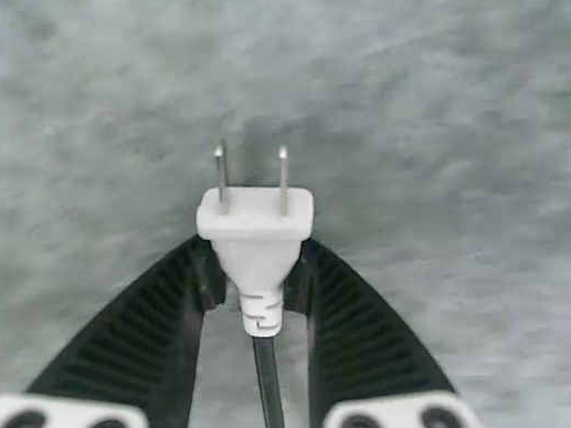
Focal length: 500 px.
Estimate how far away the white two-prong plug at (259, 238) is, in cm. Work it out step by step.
True size ~ 2.3 cm
Edges: (196, 219), (300, 251)
Apparent size = sqrt((300 - 196)**2 + (251 - 219)**2) = 109 px
Distance = focal length * true size / apparent size = 500 * 2.3 / 109 = 10.6 cm
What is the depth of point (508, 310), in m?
0.122
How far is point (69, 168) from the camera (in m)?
0.110
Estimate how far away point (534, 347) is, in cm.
12.7
